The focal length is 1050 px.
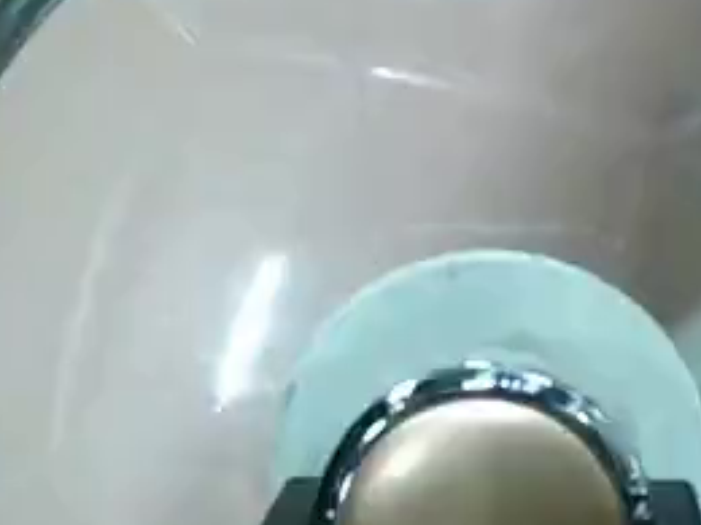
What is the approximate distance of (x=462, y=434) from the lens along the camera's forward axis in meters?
0.128

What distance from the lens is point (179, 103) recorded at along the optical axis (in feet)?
0.707

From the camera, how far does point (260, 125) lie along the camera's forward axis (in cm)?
22.3

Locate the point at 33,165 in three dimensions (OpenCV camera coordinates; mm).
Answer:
(-58, -19, 208)

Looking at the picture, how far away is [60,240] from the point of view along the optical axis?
0.211 metres

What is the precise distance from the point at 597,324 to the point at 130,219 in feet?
0.401

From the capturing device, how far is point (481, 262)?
0.124m

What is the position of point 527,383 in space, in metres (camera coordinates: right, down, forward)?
(0.021, 0.014, 0.123)

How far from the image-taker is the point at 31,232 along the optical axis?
8.17 inches

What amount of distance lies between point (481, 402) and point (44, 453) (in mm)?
103

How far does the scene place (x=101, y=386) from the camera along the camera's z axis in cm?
21.5

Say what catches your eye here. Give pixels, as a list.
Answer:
- glass lid (489, 39)

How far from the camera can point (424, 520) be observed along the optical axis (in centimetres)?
13.5
